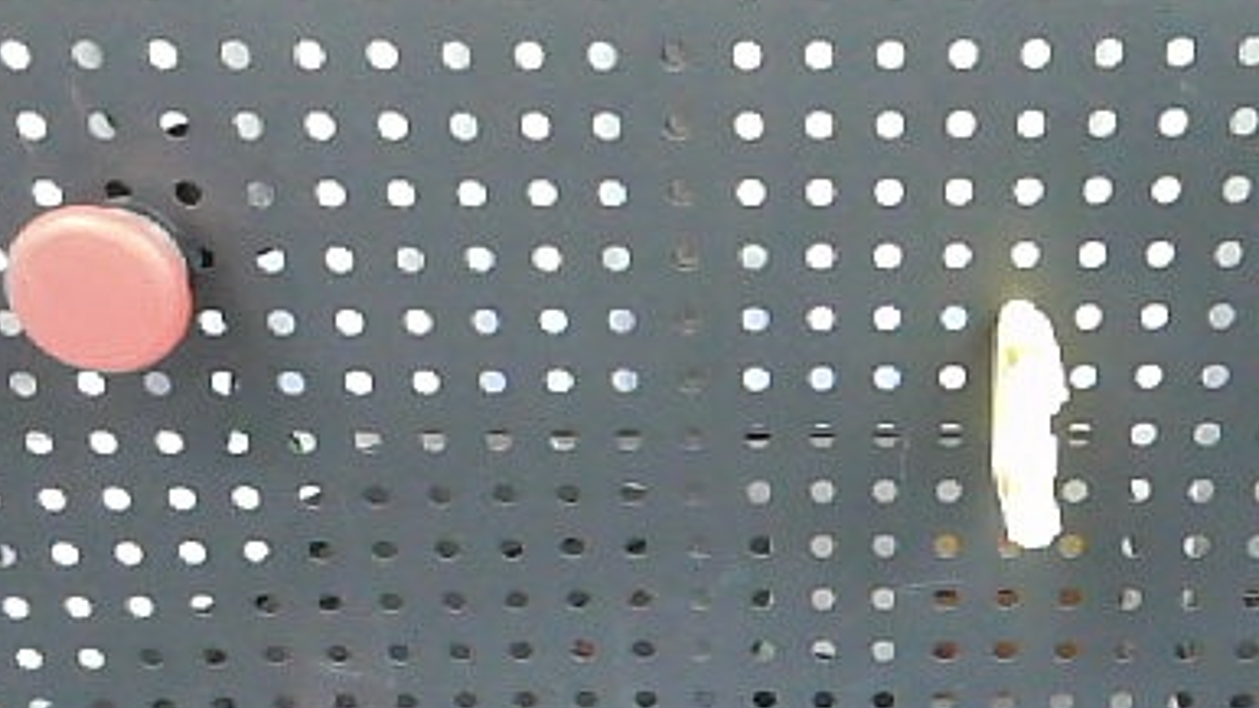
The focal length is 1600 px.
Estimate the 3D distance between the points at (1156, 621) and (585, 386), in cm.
15.8
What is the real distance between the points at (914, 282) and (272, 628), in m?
0.191
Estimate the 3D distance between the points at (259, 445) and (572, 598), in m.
0.086
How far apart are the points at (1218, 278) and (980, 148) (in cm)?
6.4
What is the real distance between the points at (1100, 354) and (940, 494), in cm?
5.4
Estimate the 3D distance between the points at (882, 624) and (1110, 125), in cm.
14.1
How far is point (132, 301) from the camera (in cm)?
35.2
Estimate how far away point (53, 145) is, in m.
0.361
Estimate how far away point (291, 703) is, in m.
0.428
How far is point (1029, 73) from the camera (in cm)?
35.2
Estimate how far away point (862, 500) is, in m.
0.404
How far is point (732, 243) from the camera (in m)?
0.371
